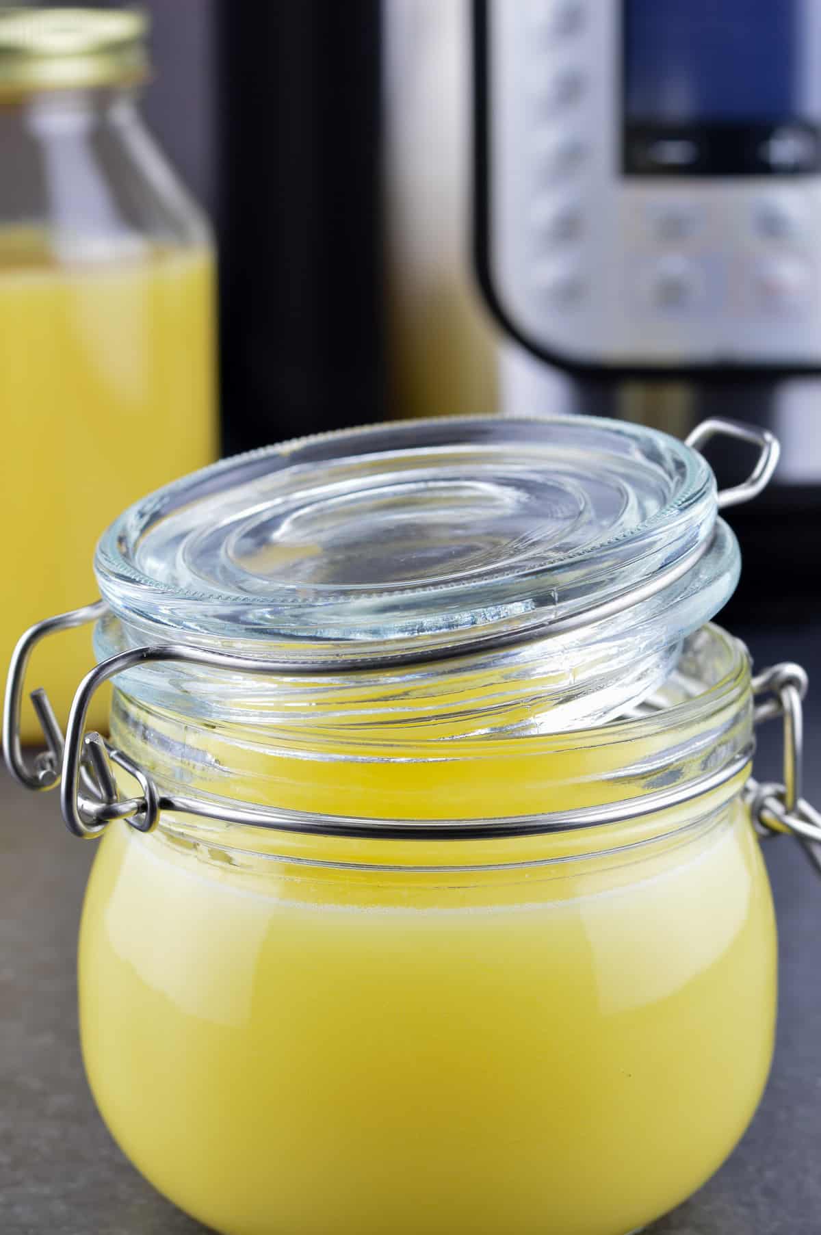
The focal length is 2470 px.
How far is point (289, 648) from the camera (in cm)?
31.6
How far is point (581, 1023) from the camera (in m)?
0.320
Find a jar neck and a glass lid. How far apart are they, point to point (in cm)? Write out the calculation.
Jar neck: pixel (463, 765), depth ~ 32.2 cm
Glass lid: pixel (426, 540), depth ~ 35.6 cm
Difference across the image ~ 3.1 cm
Depth difference = 35.6 - 32.2 = 3.4 cm
Distance = sqrt(difference across the image**2 + depth difference**2) = sqrt(3.1**2 + 3.4**2) = 4.6 cm
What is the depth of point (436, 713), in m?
0.321
